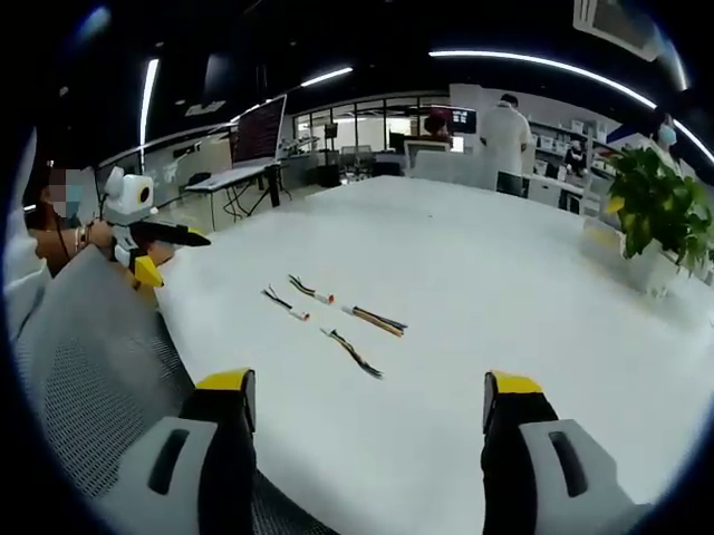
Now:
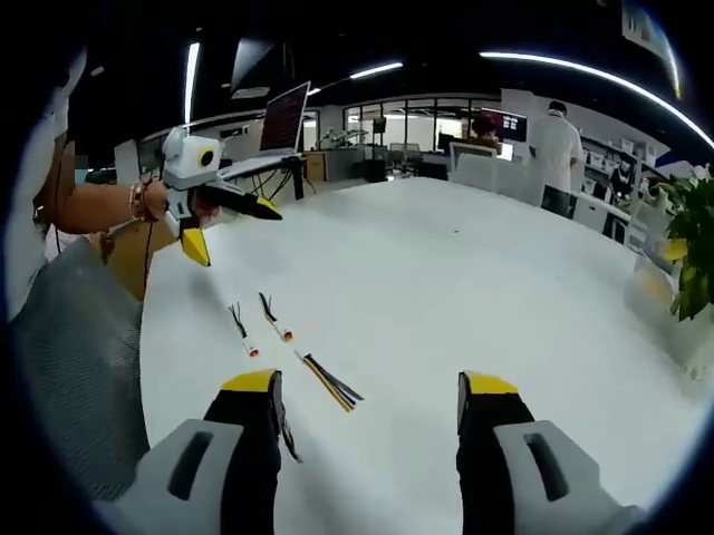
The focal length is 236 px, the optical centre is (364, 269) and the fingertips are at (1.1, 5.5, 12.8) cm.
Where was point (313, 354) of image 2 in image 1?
[356, 307]
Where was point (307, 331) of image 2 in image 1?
[343, 294]
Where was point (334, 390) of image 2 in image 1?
[383, 325]
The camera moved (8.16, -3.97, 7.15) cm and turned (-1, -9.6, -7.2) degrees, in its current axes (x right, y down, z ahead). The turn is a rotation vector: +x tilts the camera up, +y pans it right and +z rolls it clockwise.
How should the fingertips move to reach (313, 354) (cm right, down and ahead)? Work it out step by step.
Same point in image 1: (356, 307)
Lens distortion: small
Corrected for the turn = (356, 307) rotated by (1, 9.6, 7.2) degrees = (391, 304)
Parallax in x = 391 - 313 = 78 px
Pixels from centre = 391 - 364 = 27 px
Depth = (focal length * move right - pixels from centre * move ahead) / parallax = (236 * 8.16 - 27 * 7.15) / 78 = (1925.76 - 193.05) / 78 = 1732.71 / 78 = 22.2 cm
Right of the camera: about -5.1 cm
Down from the camera: about 8.6 cm
Offset = (right, down, depth) - fingertips = (-5.1, 8.6, 22.2) - (1.1, 5.5, 12.8) = (-6.2, 3.1, 9.4) cm
Between the fingers? no
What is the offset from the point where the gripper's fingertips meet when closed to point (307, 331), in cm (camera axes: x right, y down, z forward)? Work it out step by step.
Same point in image 1: (343, 294)
Lens distortion: small
Corrected for the turn = (343, 294) rotated by (1, 9.6, 7.2) degrees = (380, 289)
Parallax in x = 380 - 307 = 73 px
Pixels from centre = 380 - 364 = 16 px
Depth = (focal length * move right - pixels from centre * move ahead) / parallax = (236 * 8.16 - 16 * 7.15) / 73 = (1925.76 - 114.4) / 73 = 1811.36 / 73 = 24.8 cm
Right of the camera: about -6.3 cm
Down from the camera: about 6.8 cm
Offset = (right, down, depth) - fingertips = (-6.3, 6.8, 24.8) - (1.1, 5.5, 12.8) = (-7.4, 1.3, 12.0) cm
Between the fingers? no
